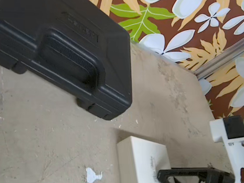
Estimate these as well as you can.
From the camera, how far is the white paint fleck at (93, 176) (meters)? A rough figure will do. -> 0.30 metres
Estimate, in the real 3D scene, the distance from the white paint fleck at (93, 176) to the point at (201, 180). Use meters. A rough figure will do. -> 0.16 metres
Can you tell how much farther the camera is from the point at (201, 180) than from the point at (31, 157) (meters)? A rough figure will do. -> 0.07 metres
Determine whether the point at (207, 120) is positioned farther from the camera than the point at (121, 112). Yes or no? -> Yes
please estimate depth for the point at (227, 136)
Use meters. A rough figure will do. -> 0.32 metres
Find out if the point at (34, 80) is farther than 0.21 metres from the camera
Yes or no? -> Yes
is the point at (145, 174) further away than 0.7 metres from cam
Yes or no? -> No
